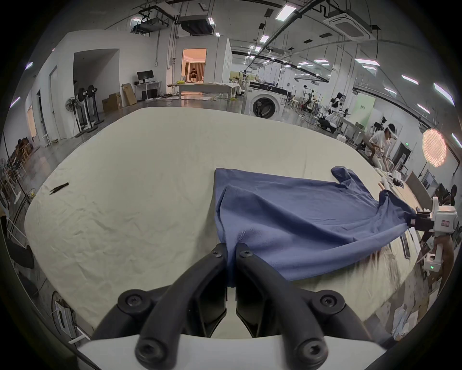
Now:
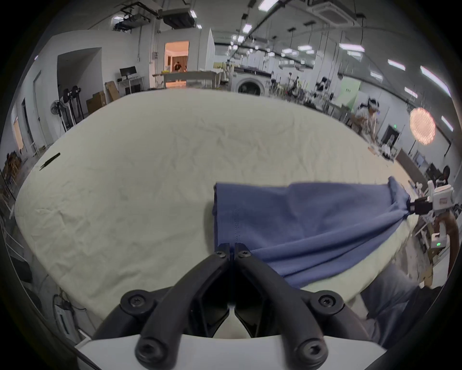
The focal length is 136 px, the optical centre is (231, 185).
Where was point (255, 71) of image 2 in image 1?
[270, 87]
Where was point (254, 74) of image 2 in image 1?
[269, 90]
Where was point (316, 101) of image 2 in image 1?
[330, 117]
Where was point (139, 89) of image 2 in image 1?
[156, 94]
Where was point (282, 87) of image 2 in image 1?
[297, 100]
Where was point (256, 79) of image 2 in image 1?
[271, 96]
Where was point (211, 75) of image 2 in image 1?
[226, 88]
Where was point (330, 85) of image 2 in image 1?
[345, 100]
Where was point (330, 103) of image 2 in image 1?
[345, 120]
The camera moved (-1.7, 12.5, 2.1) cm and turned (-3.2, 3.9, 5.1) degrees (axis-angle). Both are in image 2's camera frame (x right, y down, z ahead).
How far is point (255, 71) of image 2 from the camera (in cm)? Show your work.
Same point in image 1: (270, 87)
Lens distortion: too large to triangulate
Depth ~ 149.6 cm
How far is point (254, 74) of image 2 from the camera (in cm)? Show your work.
Same point in image 1: (269, 90)
Lens distortion: too large to triangulate
Depth ~ 153.4 cm
